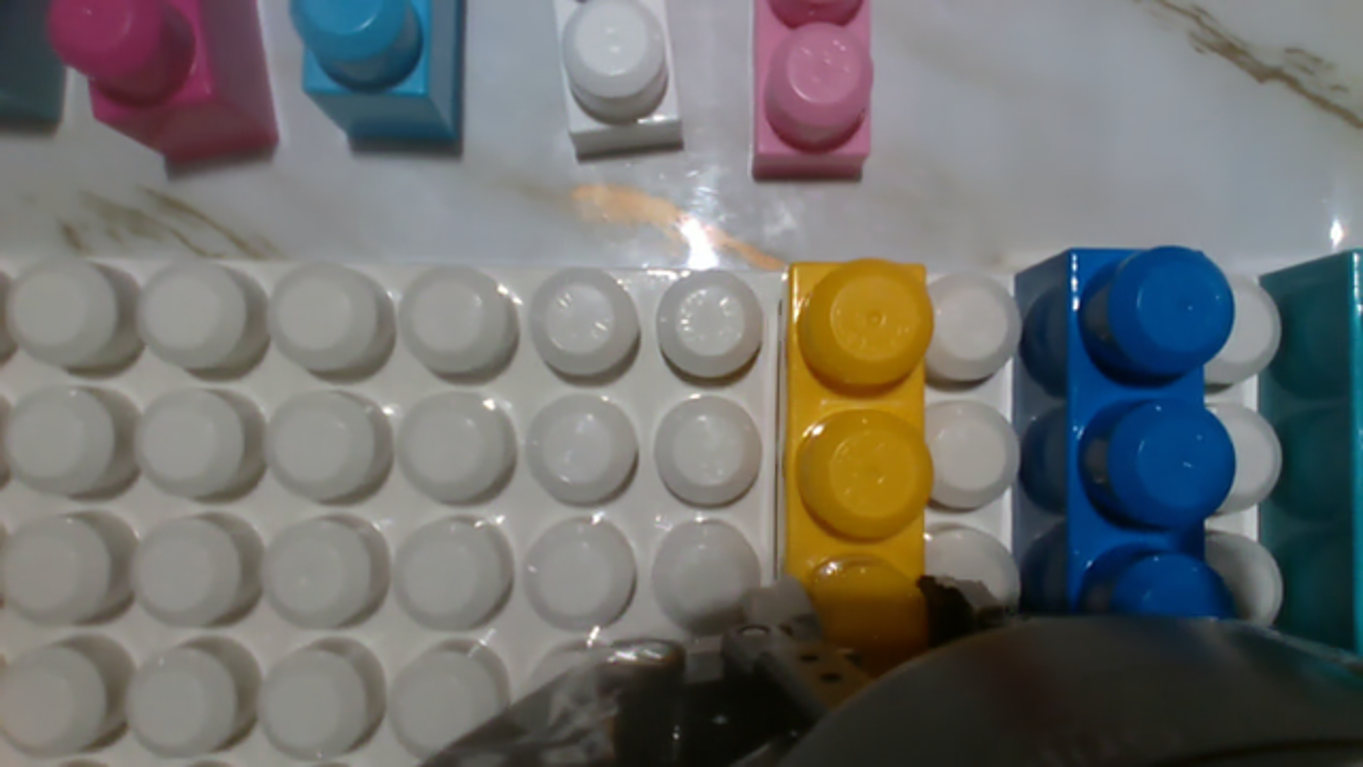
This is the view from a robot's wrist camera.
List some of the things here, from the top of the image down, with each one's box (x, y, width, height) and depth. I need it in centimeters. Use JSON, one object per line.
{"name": "magenta toy brick", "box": [49, 0, 228, 164], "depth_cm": 24.2}
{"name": "magenta toy brick", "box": [752, 0, 121, 179], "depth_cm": 24.3}
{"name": "blue toy brick", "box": [292, 0, 172, 145], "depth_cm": 23.4}
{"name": "blue toy brick", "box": [0, 0, 66, 126], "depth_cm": 26.7}
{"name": "white studded baseplate", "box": [554, 0, 130, 158], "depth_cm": 24.3}
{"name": "blue toy brick", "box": [1014, 247, 221, 369], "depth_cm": 20.3}
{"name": "blue toy brick", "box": [1259, 251, 104, 401], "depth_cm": 23.6}
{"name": "white studded baseplate", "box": [0, 262, 784, 505], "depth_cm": 24.5}
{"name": "white studded baseplate", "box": [924, 273, 96, 332], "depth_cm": 23.8}

